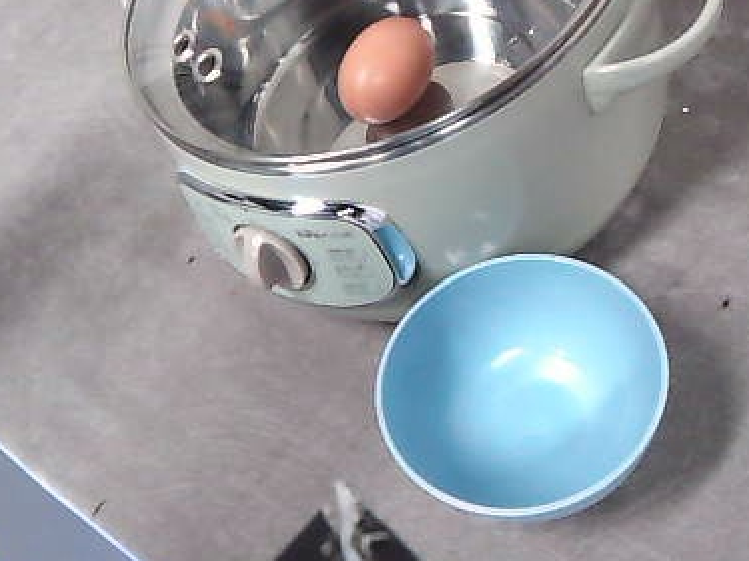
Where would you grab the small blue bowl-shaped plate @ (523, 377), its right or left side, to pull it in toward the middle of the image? Left
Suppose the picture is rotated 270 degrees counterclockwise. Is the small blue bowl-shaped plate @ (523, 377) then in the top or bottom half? Bottom
